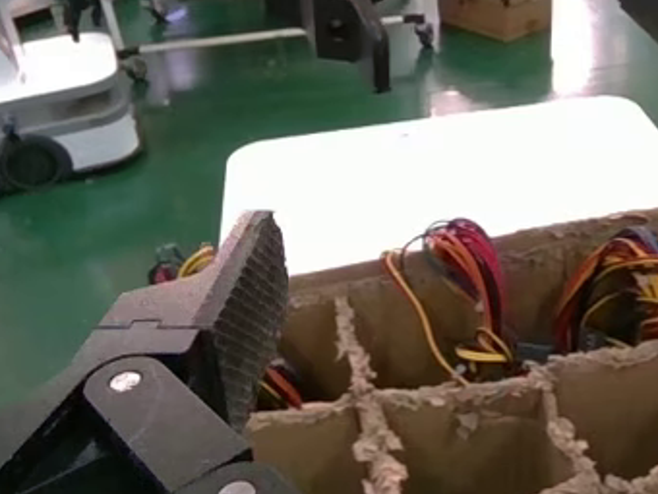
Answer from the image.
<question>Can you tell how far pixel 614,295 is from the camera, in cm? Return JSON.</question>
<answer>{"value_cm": 46.6}</answer>
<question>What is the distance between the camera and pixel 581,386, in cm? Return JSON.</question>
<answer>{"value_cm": 43.1}</answer>
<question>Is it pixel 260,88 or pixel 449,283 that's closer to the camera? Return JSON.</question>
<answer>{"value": "pixel 449,283"}</answer>
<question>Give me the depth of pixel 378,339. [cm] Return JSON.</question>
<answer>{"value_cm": 50.1}</answer>
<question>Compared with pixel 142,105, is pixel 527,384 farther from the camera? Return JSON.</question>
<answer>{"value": false}</answer>
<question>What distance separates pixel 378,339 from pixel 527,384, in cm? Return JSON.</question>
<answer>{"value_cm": 10.6}</answer>
